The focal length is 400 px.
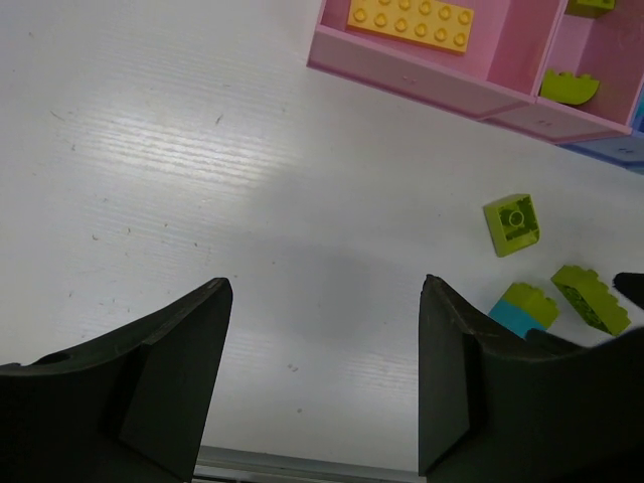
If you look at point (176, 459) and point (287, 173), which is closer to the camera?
point (176, 459)

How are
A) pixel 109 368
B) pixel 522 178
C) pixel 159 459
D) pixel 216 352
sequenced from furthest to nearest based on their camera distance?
pixel 522 178 → pixel 216 352 → pixel 159 459 → pixel 109 368

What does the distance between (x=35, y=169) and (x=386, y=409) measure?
0.35 m

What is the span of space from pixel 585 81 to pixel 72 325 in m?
0.44

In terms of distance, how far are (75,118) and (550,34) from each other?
0.34 m

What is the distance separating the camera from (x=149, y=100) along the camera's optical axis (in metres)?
0.29

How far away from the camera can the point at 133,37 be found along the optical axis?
288 mm

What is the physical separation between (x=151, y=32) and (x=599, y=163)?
0.39 meters

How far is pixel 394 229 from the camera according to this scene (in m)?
0.33

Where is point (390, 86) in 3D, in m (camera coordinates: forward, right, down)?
(0.305, 0.053, -0.123)

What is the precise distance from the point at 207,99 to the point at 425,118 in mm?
173

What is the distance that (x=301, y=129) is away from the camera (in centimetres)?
31.2

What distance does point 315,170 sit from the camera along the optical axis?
12.50 inches

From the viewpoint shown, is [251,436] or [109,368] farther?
[251,436]

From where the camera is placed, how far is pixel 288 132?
0.31m

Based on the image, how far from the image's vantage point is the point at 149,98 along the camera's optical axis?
0.29 metres

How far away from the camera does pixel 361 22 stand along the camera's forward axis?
0.963ft

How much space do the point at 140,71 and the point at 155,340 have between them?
273mm

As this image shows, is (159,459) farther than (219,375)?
No

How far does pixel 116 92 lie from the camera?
0.29 m

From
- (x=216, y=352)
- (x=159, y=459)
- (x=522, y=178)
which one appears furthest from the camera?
(x=522, y=178)

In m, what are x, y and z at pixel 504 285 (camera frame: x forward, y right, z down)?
(0.352, 0.163, 0.036)

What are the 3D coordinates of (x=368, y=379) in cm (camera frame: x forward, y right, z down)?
(35.0, 4.1, 11.9)
